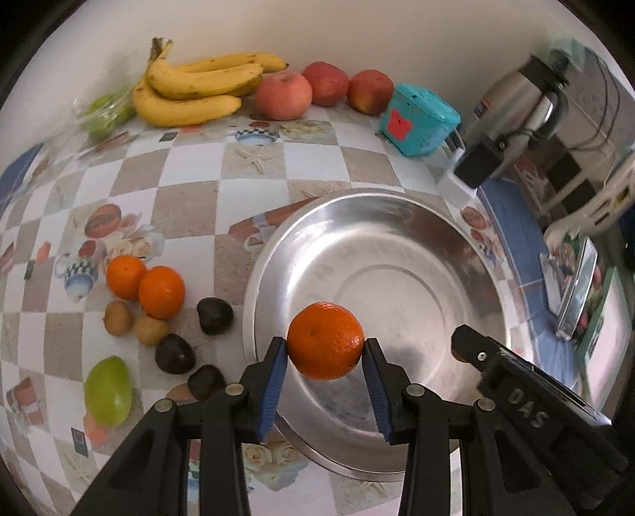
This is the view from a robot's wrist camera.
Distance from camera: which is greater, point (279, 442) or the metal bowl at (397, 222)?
The metal bowl at (397, 222)
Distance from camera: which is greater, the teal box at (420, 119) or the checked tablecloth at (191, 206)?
The teal box
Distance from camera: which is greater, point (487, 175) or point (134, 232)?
Point (487, 175)
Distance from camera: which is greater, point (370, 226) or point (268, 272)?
Point (370, 226)
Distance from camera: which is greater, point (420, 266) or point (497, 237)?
Point (497, 237)
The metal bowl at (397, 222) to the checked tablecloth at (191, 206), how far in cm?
About 19.0 centimeters
